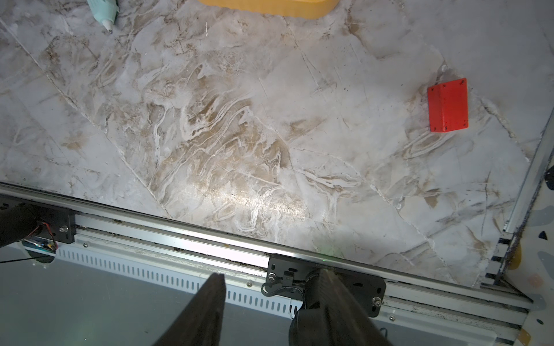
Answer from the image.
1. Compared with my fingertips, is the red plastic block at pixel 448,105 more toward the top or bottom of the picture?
top
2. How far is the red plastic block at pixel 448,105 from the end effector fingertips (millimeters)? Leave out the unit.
297
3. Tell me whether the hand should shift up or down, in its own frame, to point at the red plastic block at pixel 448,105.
up
